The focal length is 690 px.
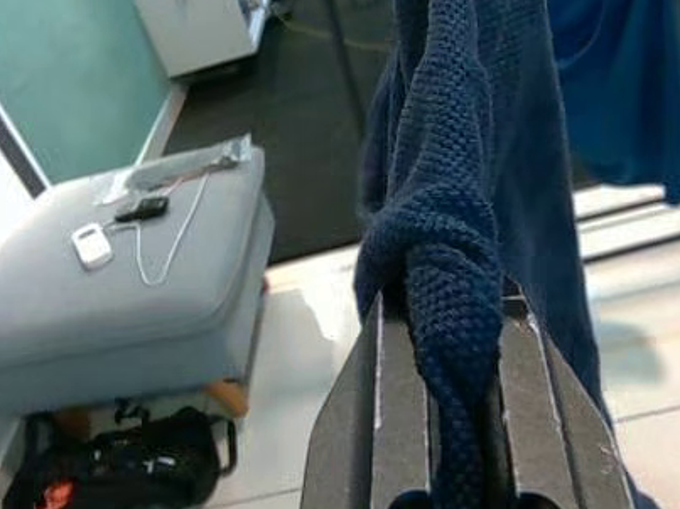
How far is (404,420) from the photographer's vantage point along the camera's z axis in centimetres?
7.0

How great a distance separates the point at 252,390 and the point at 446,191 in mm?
1291

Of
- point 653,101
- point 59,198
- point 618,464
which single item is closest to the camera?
point 618,464

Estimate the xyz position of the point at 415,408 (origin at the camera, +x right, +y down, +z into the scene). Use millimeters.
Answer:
(8, 16, 71)

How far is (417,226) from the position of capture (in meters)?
0.082

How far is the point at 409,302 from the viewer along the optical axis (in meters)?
0.081

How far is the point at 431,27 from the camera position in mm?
104

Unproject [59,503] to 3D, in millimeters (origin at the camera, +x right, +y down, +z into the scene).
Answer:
(-444, 394, 1146)

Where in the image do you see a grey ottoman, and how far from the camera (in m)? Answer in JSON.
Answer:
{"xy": [100, 294], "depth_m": 1.108}

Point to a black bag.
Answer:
(100,496)

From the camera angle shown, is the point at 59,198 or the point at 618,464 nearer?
the point at 618,464

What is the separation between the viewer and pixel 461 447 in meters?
0.073

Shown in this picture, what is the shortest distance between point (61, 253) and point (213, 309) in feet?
1.168

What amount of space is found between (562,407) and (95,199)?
4.565 feet

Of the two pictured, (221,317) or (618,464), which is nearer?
(618,464)

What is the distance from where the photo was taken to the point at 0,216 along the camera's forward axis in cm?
139.9

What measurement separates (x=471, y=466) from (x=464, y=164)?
0.037m

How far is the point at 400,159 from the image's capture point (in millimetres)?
93

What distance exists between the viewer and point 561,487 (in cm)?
6.5
